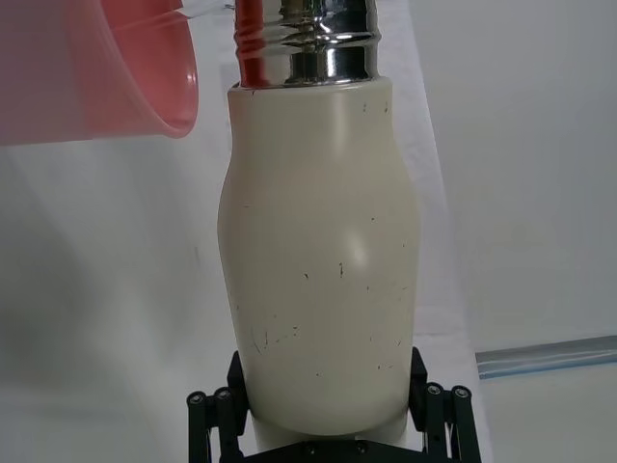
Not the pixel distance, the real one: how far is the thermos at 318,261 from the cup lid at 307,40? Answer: 5.9 cm
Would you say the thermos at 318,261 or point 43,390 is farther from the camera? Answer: Point 43,390
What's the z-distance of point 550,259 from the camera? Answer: 73.0 cm
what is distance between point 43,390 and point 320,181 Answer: 14.6 cm
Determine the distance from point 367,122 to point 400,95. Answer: 53.1 cm
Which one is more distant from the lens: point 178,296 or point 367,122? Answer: Point 178,296
